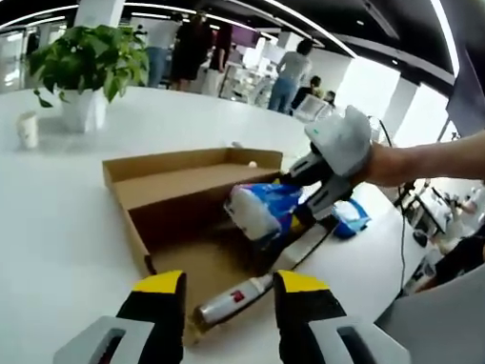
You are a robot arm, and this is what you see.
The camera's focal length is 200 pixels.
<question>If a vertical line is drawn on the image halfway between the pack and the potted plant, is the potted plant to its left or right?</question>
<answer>left</answer>
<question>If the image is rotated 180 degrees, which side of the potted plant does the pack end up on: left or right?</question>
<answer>left</answer>
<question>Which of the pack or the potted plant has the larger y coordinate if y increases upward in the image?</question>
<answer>the potted plant</answer>
